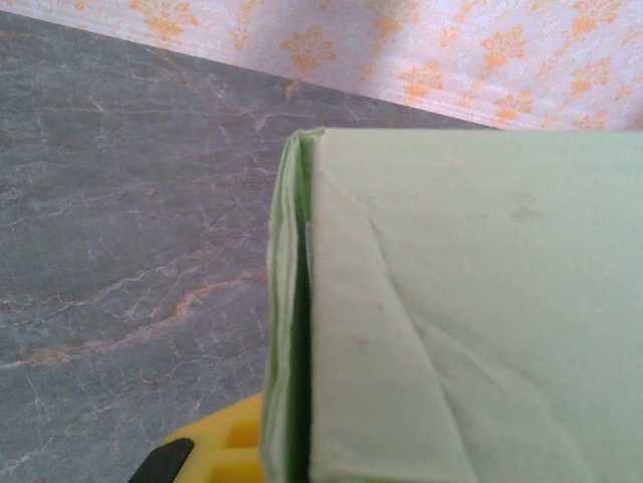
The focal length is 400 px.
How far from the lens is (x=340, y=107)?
17.48 inches

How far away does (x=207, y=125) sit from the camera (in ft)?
1.174

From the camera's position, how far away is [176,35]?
38.7 centimetres

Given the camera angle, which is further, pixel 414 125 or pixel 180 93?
pixel 414 125

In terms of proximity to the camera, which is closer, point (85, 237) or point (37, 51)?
point (85, 237)

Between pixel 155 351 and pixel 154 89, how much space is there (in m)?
0.245

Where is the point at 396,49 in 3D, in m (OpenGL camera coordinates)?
(0.087, 0.211, -0.430)

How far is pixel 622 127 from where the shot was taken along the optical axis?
58.0 cm

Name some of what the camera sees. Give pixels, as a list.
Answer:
- doubled card wall [291, 332]

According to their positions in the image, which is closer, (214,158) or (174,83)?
(214,158)

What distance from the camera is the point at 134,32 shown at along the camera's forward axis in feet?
1.244

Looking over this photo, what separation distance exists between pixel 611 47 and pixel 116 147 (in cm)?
55.1

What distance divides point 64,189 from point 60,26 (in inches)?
7.58

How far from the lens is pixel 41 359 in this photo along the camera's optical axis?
0.714 feet

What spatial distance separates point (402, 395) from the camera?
61mm

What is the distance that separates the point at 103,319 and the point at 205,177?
13.7 cm

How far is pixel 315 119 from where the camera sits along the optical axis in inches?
16.41

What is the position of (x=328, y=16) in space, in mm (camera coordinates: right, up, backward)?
(11, 224, -390)
